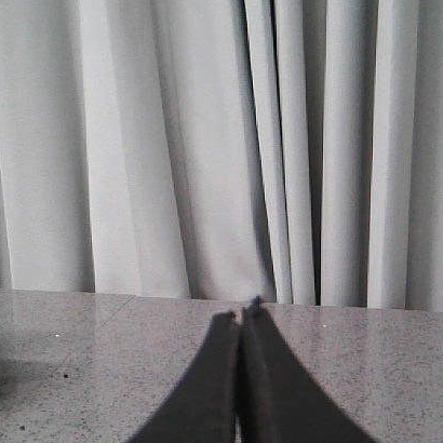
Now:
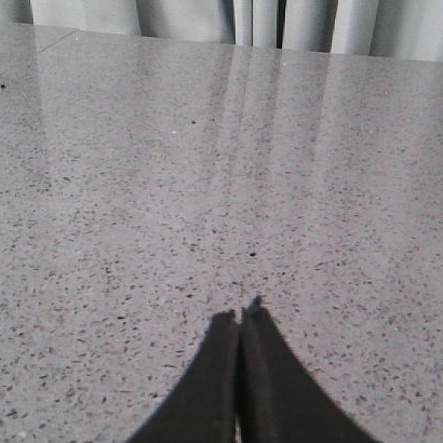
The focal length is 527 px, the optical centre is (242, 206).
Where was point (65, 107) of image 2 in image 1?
[121, 399]
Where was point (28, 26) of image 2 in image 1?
[90, 296]
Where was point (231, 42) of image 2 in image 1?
[273, 300]
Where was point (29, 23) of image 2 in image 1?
[92, 291]
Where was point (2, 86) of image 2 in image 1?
[65, 376]
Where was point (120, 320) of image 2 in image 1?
out of view
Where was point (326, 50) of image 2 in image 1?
[363, 301]
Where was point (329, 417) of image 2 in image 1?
on the gripper
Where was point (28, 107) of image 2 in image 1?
[87, 401]
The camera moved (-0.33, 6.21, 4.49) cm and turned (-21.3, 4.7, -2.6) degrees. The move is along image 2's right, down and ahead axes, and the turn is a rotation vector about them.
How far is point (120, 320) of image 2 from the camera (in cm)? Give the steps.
Match in image 1: out of view, so can't triangulate
Depth ≈ 21.1 cm
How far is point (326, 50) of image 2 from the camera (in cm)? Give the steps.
Match in image 1: (363, 301)
Lens distortion: small
Corrected for the turn = (363, 301) rotated by (21.3, -4.7, 2.6) degrees = (318, 107)
Shift in y = 107 - 50 = 57 px
Pixels from centre = 107 - 206 = -99 px
Depth = (focal length * move down - pixels from centre * move ahead) / shift = (527 * 6.21 - (-99) * 4.49) / 57 = (3272.67 - (-444.51)) / 57 = 3717.18 / 57 = 65.2 cm
